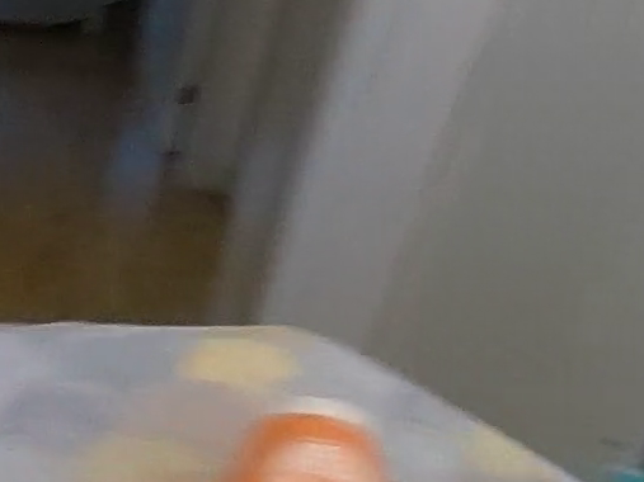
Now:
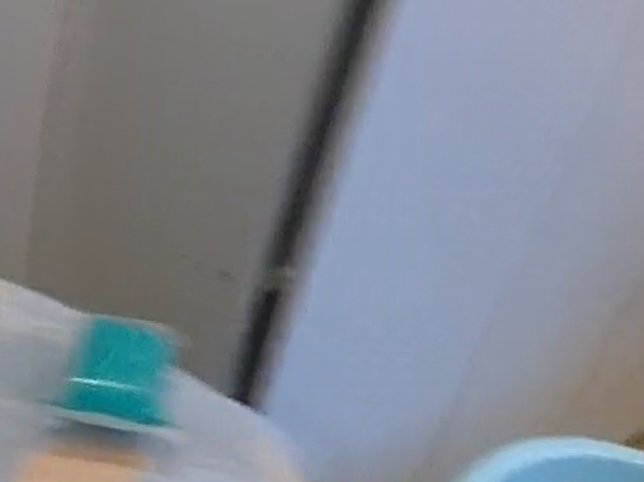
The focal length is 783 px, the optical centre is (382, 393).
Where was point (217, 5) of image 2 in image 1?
[641, 185]
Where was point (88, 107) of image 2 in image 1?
[466, 234]
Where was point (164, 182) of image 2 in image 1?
[550, 332]
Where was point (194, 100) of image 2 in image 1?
[602, 267]
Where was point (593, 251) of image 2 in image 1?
out of view
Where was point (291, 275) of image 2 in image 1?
out of view
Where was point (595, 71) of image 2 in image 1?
out of view
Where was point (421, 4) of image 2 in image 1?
out of view
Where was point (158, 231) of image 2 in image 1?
[533, 375]
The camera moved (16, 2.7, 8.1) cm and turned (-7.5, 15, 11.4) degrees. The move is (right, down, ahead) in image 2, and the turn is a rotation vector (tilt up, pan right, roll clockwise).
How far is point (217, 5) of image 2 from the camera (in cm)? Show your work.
Same point in image 1: (641, 185)
Lens distortion: too large to triangulate
Depth by eye ~ 64.0 cm
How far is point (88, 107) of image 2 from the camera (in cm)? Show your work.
Same point in image 1: (466, 234)
Lens distortion: too large to triangulate
Depth by eye ~ 87.7 cm
